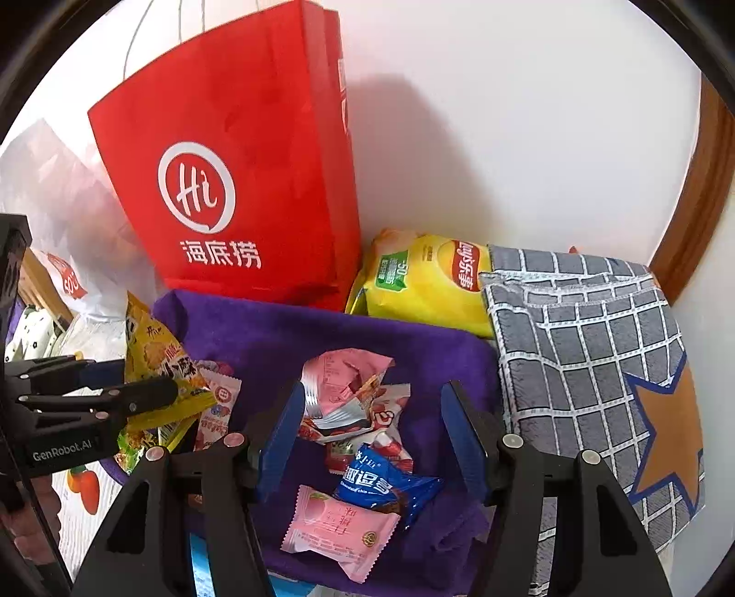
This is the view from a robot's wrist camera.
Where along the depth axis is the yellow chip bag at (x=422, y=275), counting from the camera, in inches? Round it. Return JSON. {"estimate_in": 10}
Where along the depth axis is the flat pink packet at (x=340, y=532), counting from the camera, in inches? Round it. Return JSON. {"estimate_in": 5}
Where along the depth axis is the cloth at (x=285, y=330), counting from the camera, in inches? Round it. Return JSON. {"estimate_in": 10}
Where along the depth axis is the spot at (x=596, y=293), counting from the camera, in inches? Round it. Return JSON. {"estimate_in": 9}
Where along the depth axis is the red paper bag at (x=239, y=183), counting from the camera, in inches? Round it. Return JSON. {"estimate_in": 7}
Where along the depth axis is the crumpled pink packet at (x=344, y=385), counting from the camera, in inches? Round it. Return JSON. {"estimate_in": 6}
